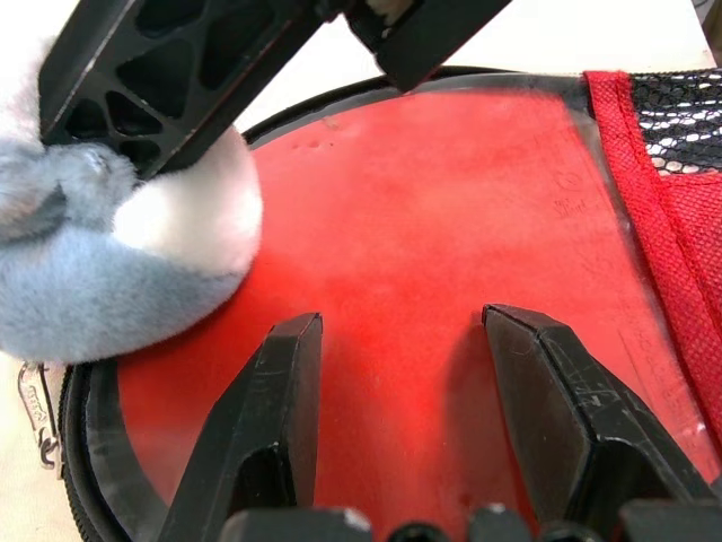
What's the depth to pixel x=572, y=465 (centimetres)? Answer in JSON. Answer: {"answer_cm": 6.4}
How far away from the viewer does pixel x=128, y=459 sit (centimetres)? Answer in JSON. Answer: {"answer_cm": 10.9}
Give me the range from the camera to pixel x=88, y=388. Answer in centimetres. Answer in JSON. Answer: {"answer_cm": 11.7}
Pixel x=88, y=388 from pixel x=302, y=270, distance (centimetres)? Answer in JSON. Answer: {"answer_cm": 6.5}
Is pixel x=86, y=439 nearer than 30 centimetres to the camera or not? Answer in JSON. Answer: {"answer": true}
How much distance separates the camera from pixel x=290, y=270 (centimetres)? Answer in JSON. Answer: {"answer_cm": 13.1}
